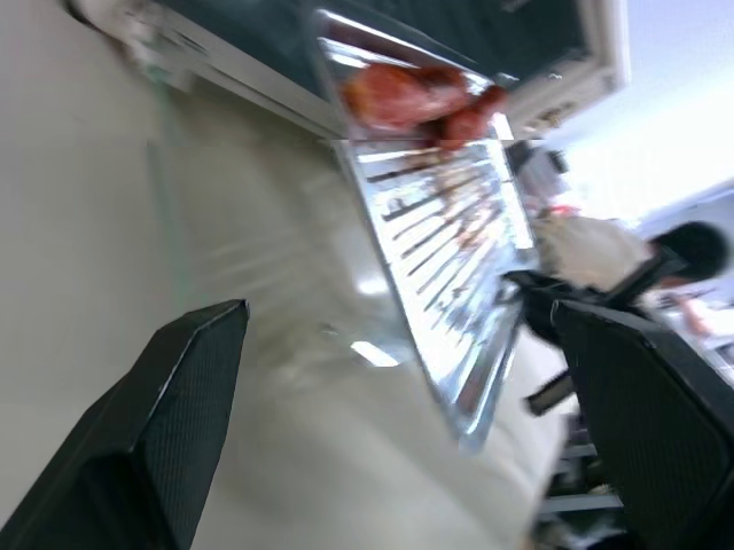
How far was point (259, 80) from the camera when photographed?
212mm

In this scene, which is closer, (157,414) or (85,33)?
(157,414)

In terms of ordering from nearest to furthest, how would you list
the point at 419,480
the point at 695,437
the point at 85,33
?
the point at 695,437
the point at 85,33
the point at 419,480

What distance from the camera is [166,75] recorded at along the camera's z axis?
0.193m

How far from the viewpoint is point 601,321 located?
84 mm

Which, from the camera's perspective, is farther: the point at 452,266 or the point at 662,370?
the point at 452,266

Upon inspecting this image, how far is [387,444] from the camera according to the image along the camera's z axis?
23.1 cm

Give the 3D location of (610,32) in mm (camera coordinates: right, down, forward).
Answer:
(167, -167, 305)

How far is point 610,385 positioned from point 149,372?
0.249ft

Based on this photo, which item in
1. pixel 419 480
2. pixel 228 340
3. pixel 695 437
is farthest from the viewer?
pixel 419 480

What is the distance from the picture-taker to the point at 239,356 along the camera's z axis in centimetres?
9.7

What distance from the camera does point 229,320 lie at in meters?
0.090

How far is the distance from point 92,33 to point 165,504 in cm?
19.0

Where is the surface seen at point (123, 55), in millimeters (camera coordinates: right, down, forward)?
(-100, -91, 183)

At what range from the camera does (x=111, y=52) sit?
179 millimetres

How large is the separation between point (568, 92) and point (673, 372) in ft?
1.023

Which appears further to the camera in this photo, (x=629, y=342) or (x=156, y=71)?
(x=156, y=71)

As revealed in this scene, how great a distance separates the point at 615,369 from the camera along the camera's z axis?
0.078 metres

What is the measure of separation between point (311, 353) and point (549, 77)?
0.268m

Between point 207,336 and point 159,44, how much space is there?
160mm

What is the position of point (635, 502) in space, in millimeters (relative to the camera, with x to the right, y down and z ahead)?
(43, 36, 71)

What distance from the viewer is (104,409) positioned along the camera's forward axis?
0.199 feet
